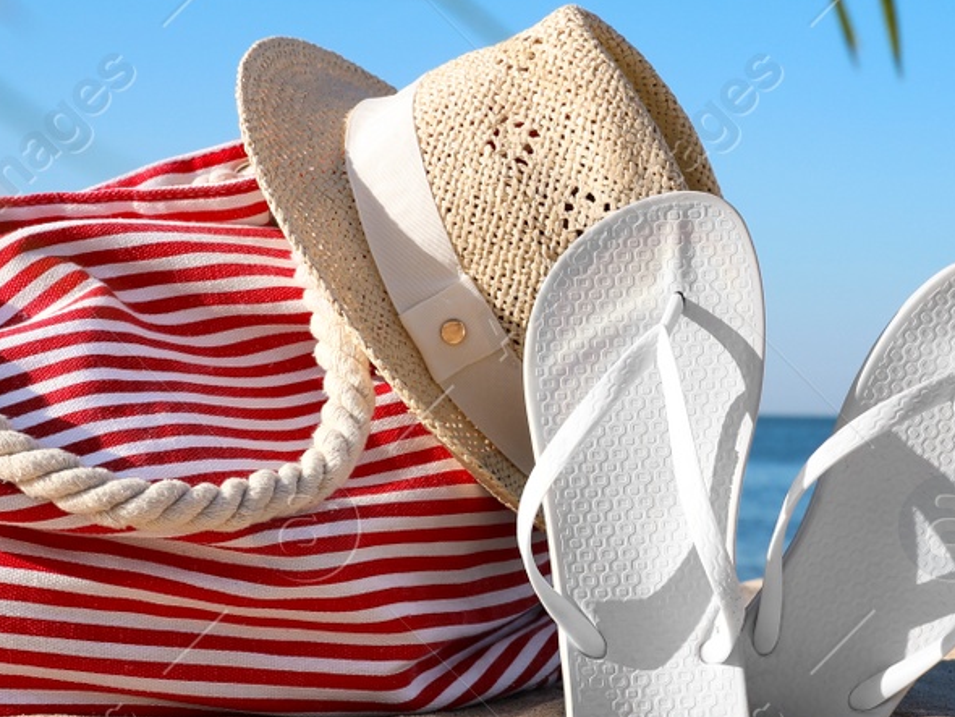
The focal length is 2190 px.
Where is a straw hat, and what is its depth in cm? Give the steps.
Pixel: (457, 199)
Opposite edges: (353, 329), (602, 23)
Size in pixels = √((602 − 353)² + (329 − 23)²) = 395 px
True size ≈ 18.9 cm
Depth = focal length × true size / size in pixels = 2190 × 18.9 / 395 = 104.8 cm
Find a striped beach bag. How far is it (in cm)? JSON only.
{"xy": [54, 479], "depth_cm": 89.6}
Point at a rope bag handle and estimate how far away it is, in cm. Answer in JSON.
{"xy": [84, 476], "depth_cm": 89.9}
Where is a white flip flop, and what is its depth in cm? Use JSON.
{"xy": [646, 463], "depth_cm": 100.8}
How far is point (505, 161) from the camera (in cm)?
104.8
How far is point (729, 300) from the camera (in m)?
1.036
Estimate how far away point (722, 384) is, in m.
1.028
